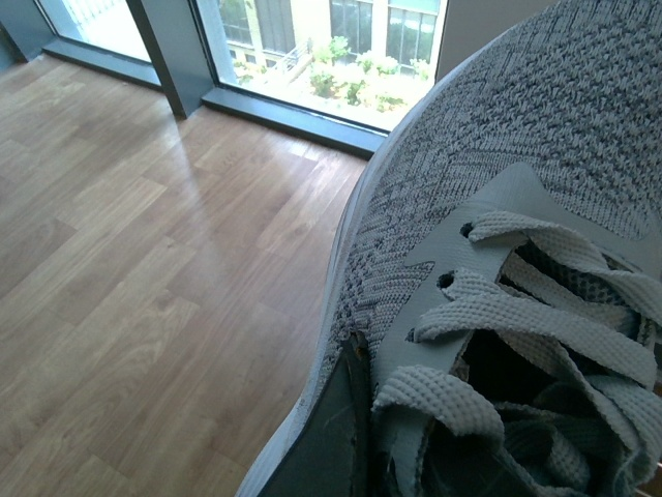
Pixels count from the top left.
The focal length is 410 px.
Q: Quick one: depth of pixel 318,233, in centimeters? Format: JSON
A: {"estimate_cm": 107.3}
Q: Quick one: depth of pixel 384,366, in centimeters? Format: JSON
A: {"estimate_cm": 7.8}
Q: Quick one: depth of pixel 49,276, in centimeters? Format: JSON
A: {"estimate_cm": 100.7}
Q: Quick one: depth of pixel 71,122, in centimeters? Format: JSON
A: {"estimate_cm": 144.5}
Q: Quick one: depth of pixel 357,418, in centimeters? Format: JSON
A: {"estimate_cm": 6.7}
Q: Quick one: depth of pixel 546,144, in centimeters? Format: JSON
A: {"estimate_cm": 10.2}
